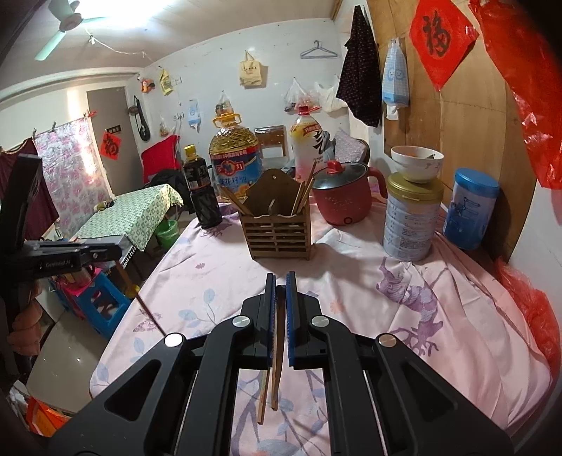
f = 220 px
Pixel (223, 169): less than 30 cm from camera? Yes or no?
No.

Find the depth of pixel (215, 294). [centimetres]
Approximately 43.2 cm.

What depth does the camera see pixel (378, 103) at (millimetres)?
Approximately 1088 mm.

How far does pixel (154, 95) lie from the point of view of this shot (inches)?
Approximately 89.0 in.

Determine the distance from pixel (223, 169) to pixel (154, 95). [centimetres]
Approximately 281.9 cm.

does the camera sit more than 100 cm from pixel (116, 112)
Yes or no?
Yes.

